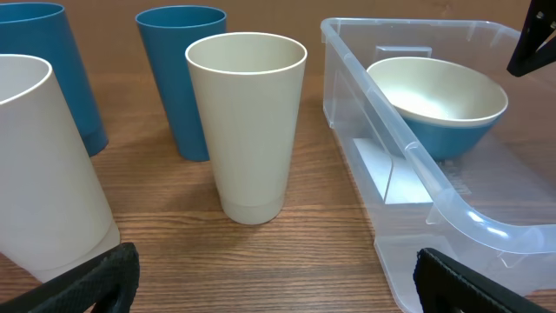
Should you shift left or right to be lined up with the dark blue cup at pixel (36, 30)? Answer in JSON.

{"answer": "left"}

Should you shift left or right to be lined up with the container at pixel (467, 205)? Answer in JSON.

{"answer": "right"}

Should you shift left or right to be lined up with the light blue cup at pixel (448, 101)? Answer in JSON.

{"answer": "right"}

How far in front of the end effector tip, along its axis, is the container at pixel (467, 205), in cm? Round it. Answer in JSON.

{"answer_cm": 5}

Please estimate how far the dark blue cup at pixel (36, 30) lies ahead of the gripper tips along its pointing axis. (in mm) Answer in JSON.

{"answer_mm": 212}

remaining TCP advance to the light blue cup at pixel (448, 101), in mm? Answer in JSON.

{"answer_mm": 332}

